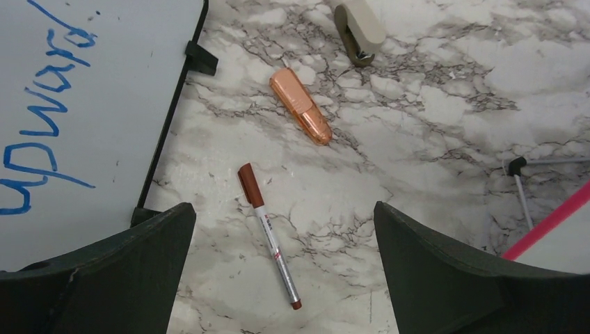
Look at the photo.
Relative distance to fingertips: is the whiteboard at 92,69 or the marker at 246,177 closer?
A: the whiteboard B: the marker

B

